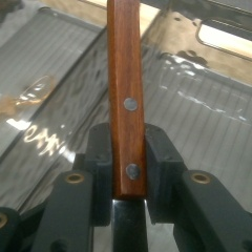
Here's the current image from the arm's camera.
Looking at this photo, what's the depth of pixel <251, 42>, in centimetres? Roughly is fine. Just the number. 23
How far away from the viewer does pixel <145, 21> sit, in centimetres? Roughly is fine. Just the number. 26
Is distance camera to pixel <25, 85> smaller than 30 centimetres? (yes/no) yes
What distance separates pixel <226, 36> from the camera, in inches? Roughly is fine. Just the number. 9
